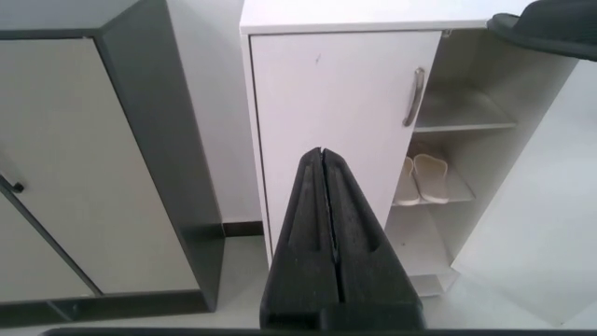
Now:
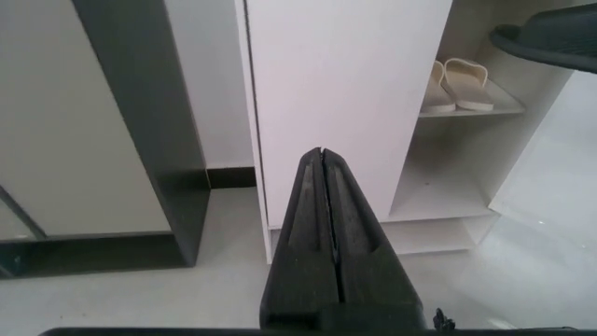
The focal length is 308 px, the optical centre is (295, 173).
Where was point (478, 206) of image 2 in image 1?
[443, 266]
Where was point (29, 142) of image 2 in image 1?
[103, 242]
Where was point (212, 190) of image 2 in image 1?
[226, 238]
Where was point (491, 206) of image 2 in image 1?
[453, 266]
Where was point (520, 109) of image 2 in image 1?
[471, 197]
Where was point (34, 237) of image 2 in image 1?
[94, 295]
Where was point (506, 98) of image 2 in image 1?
[461, 186]
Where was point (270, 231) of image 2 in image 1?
hidden
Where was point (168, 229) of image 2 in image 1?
[197, 288]
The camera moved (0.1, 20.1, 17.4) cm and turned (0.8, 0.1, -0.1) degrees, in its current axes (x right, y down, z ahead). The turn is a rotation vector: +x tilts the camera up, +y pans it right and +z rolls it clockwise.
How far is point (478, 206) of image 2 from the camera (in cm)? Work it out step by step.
In image 1: (443, 266)
Lens distortion: small
Corrected for the turn = (443, 266) rotated by (-0.8, -0.1, 0.1) degrees = (443, 271)
Shift in y = 271 - 206 = 65 px
Pixels from centre = 271 - 173 = 98 px
Depth = (focal length · move down - pixels from centre · move ahead) / shift = (308 · 20.1 - 98 · 17.4) / 65 = (6190.8 - 1705.2) / 65 = 4485.6 / 65 = 69.0 cm
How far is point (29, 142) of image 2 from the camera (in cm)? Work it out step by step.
In image 1: (103, 242)
Lens distortion: small
Corrected for the turn = (103, 242) rotated by (-0.8, -0.1, 0.1) degrees = (102, 246)
Shift in y = 246 - 142 = 104 px
Pixels from centre = 246 - 173 = 73 px
Depth = (focal length · move down - pixels from centre · move ahead) / shift = (308 · 20.1 - 73 · 17.4) / 104 = (6190.8 - 1270.2) / 104 = 4920.6 / 104 = 47.3 cm
